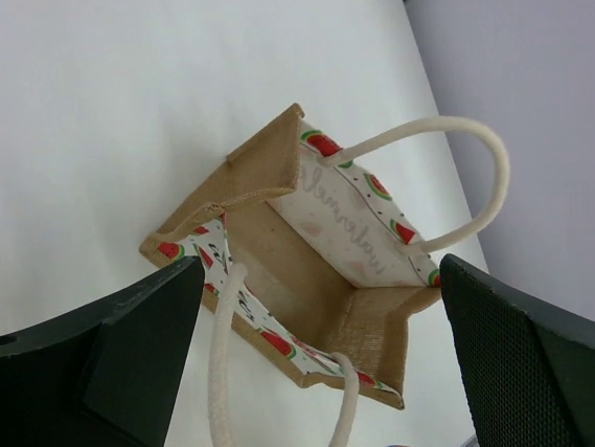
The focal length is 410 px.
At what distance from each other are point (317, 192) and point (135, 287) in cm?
28.9

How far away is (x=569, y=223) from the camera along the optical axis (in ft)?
1.828

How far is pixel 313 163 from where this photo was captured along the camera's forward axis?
35.9 cm

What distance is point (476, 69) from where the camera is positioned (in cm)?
62.2

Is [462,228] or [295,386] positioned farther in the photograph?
[295,386]

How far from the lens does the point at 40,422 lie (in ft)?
0.228

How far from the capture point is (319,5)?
1.857 ft

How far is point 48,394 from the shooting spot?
71mm

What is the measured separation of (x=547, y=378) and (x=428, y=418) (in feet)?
1.664

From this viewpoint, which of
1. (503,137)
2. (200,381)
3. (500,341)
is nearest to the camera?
(500,341)

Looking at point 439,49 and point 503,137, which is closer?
point 503,137

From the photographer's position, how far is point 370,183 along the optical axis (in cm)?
34.2

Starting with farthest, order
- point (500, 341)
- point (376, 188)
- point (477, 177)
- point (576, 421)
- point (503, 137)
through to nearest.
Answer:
point (477, 177) → point (503, 137) → point (376, 188) → point (500, 341) → point (576, 421)

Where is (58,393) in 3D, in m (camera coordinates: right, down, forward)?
(-0.042, 0.030, 0.073)

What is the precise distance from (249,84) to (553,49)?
16.28 inches

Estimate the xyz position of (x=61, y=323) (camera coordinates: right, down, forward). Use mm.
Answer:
(-50, 21, 89)

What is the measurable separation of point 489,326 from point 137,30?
446 mm

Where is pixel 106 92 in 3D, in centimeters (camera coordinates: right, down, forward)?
(-18.3, -12.5, 39.3)

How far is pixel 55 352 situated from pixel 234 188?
1.040 feet

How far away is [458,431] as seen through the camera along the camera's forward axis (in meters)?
0.539

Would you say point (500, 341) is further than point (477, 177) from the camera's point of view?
No

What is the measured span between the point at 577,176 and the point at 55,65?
63.0 centimetres

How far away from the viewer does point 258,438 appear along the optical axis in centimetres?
40.3
